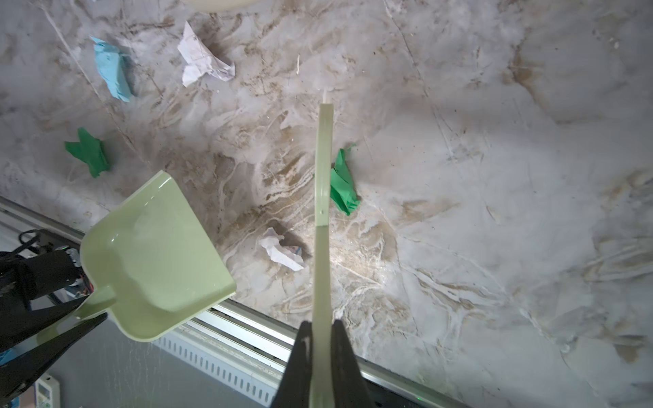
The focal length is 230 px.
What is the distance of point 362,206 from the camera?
0.864 feet

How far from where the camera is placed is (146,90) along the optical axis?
0.322 m

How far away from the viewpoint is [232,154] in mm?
300

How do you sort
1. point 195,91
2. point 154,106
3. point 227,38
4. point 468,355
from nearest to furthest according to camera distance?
point 468,355 < point 227,38 < point 195,91 < point 154,106

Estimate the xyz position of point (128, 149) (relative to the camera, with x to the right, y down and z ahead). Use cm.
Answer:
(-29.4, -7.5, 34.8)

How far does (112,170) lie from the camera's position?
1.199 ft

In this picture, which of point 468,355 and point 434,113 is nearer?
point 434,113

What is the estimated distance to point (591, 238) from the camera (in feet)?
0.687

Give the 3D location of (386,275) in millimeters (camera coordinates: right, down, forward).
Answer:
(76, 81, 268)

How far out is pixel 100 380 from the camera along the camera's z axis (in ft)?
1.530

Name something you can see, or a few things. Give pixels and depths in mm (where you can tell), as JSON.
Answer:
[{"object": "brush", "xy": [323, 177]}, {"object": "green scrap", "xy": [342, 187], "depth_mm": 246}]

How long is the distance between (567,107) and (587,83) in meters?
0.021

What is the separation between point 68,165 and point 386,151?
0.525 m

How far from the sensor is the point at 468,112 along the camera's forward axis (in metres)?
0.220

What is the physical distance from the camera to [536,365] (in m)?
0.239

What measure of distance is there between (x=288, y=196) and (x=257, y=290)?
13.7 cm

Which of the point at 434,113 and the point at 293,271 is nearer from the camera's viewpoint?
the point at 434,113

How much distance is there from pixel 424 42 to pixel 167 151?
1.140 feet
